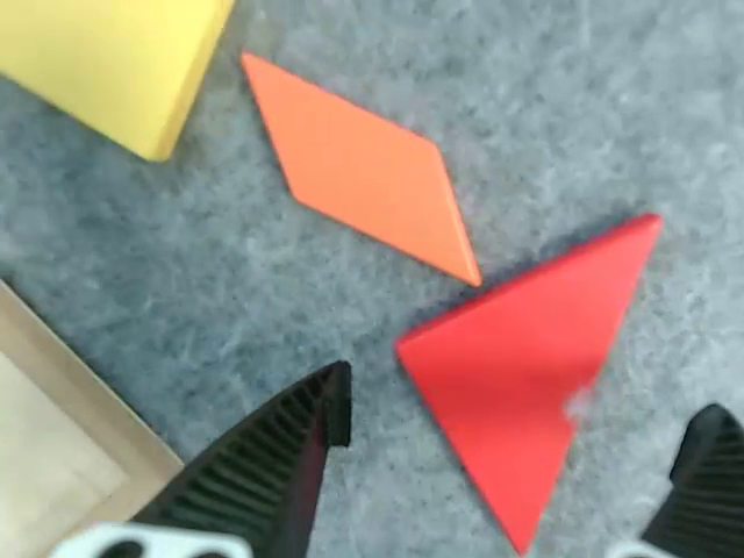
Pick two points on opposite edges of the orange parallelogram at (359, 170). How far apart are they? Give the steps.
Real size ≈ 2.6 cm
Edges: (336, 219), (385, 119)
Apparent size = sqrt((385 - 336)^2 + (219 - 119)^2) = 111 px
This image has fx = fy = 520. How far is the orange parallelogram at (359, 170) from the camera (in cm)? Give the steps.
Depth = focal length * real size / apparent size = 520 * 2.6 / 111 = 12.2 cm
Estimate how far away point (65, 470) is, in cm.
16.3
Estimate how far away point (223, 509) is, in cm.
8.1
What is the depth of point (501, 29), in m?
0.117
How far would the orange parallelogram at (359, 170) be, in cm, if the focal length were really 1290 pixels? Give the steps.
Depth = focal length * real size / apparent size = 1290 * 2.6 / 111 = 30.2 cm
